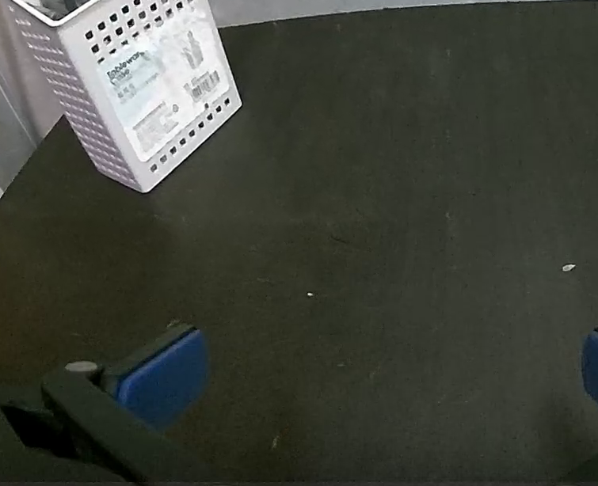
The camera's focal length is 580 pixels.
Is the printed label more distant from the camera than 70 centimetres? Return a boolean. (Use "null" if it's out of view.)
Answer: false
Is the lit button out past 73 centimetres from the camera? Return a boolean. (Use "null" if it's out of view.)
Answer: null
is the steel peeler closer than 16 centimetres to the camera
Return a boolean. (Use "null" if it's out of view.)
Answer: null
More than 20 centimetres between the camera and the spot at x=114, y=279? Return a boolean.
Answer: true
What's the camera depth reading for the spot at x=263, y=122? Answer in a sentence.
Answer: The depth is 42 centimetres.
